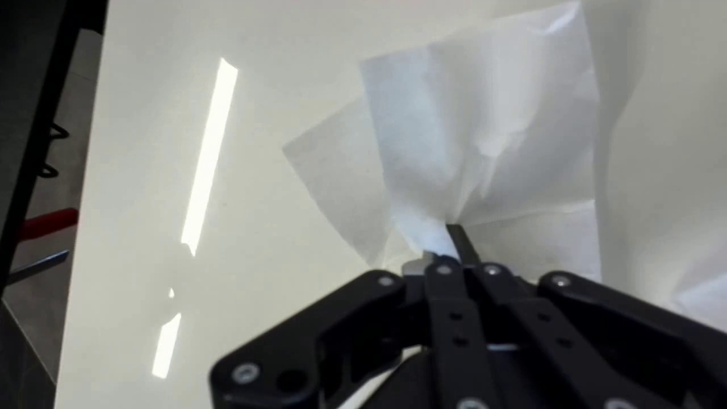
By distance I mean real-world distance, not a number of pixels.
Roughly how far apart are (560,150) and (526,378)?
0.348 feet

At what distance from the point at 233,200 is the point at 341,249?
0.196ft

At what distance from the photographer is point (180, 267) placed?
227mm

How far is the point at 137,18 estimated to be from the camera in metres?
0.195

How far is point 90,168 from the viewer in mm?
224

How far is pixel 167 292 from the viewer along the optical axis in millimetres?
234

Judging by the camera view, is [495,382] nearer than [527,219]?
Yes

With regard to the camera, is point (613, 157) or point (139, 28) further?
point (139, 28)

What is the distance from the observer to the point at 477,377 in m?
0.076

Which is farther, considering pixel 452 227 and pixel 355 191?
pixel 355 191

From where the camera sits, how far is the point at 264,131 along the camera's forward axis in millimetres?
196

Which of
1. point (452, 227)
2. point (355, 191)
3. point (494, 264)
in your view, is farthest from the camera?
point (355, 191)

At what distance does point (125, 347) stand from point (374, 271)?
207 mm

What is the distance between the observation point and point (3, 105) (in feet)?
0.896

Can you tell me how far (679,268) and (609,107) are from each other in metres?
0.074

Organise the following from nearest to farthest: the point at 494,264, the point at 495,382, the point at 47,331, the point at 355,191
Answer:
the point at 495,382 → the point at 494,264 → the point at 355,191 → the point at 47,331

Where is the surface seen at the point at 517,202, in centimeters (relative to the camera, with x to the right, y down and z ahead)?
(6.1, -0.2, 17.0)

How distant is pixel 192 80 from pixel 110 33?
4.7 centimetres

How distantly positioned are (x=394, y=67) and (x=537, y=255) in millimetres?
98

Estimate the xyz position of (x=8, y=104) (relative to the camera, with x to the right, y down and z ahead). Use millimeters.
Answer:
(-233, -66, 272)

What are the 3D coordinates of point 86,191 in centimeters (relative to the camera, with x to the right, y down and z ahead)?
(-15.3, -0.8, 22.8)

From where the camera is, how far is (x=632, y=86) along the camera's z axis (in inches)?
6.27

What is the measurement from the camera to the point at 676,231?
16.9 cm
